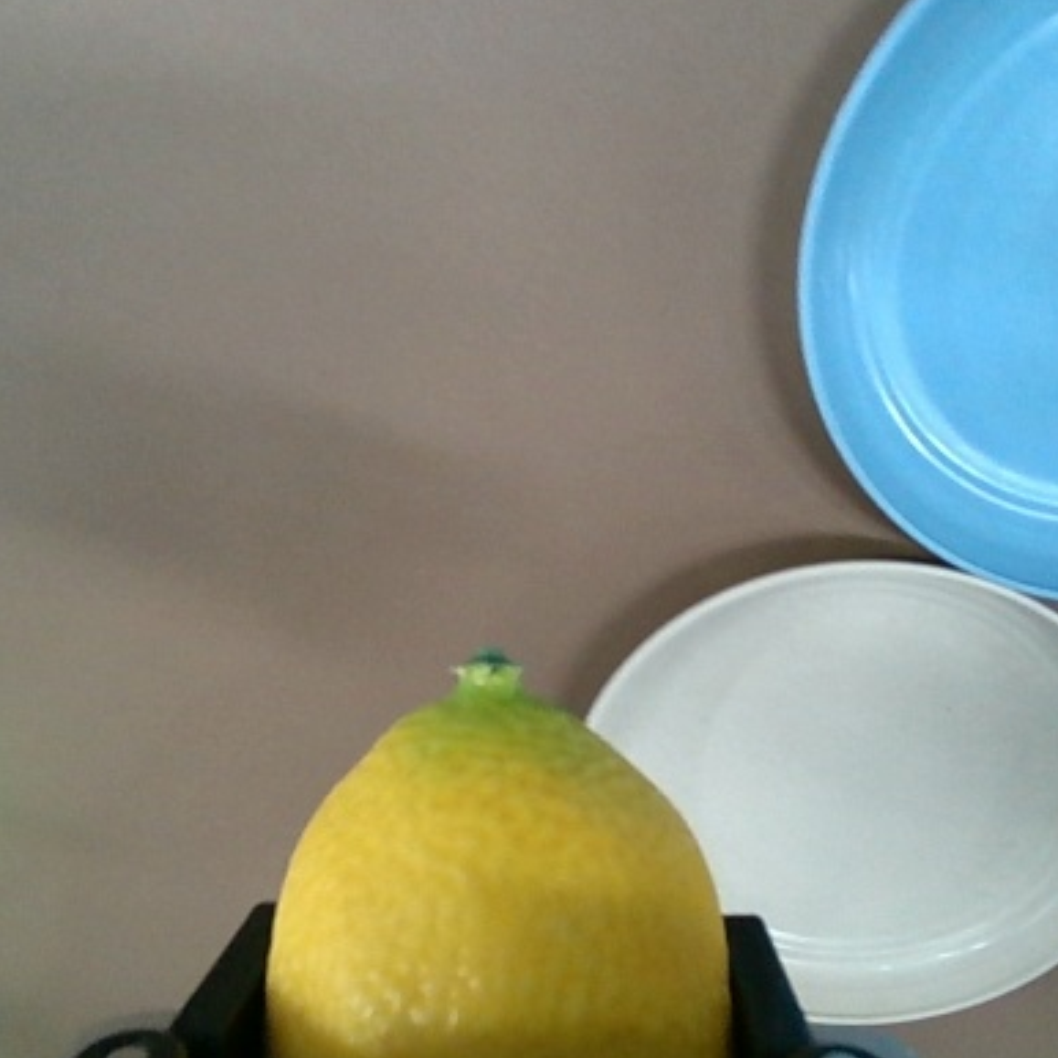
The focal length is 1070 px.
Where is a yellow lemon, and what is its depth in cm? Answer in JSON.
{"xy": [502, 1007], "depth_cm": 10.9}
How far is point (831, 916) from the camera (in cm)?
40.4
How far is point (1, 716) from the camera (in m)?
0.417
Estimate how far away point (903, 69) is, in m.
0.270
